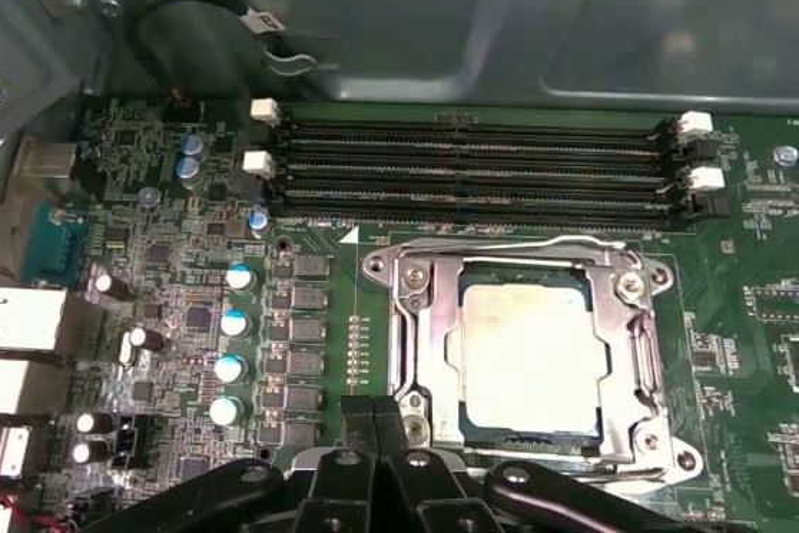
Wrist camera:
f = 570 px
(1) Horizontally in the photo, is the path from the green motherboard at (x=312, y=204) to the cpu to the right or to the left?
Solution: Right.
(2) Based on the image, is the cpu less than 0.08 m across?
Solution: Yes.
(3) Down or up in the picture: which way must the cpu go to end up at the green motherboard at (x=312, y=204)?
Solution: Up.
